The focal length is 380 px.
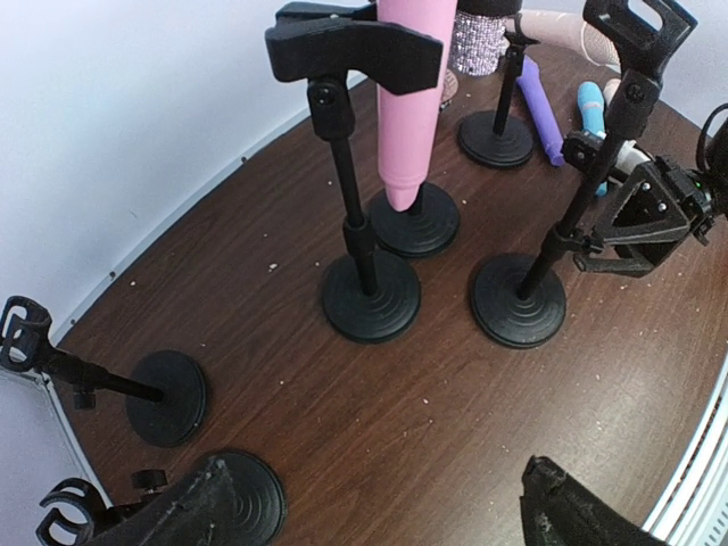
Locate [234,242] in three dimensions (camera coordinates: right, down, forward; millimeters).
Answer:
(-181, -54, 475)

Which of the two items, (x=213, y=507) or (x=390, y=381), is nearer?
(x=213, y=507)

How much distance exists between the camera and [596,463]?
329 mm

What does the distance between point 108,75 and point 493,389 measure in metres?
0.553

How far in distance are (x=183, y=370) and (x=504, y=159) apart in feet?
1.575

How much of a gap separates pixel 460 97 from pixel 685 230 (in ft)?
1.447

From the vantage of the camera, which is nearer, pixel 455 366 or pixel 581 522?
pixel 581 522

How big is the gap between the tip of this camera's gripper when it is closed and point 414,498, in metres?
0.291

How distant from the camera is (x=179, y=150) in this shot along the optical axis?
0.471m

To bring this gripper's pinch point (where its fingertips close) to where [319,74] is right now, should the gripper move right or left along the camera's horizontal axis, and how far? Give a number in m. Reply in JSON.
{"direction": "left", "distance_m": 0.027}

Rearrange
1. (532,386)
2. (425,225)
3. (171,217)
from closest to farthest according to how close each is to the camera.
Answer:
(532,386)
(425,225)
(171,217)

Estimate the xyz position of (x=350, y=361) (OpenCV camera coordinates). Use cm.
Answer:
(-2.5, 8.1, 40.0)

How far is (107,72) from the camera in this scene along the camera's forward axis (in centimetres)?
31.8

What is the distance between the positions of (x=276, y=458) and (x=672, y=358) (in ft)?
1.547

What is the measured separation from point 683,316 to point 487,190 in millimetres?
313

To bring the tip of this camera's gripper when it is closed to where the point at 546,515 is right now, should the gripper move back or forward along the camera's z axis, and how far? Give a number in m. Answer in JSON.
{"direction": "back", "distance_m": 0.017}

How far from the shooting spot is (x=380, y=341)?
1.316 ft

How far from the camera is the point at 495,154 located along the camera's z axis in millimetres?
483

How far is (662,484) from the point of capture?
0.306 m

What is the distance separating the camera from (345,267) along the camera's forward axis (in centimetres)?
42.8

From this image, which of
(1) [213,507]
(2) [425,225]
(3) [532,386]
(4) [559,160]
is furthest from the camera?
(4) [559,160]

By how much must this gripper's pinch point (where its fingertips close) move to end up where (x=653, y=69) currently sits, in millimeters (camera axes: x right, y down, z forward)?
(134, -156, 38)

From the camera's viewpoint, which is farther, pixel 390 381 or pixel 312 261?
pixel 312 261

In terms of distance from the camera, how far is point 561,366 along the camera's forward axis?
377 millimetres

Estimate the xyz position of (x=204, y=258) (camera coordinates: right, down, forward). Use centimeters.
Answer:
(-22.3, -3.4, 46.9)

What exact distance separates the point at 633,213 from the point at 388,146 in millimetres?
218

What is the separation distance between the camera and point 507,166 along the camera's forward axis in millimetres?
484
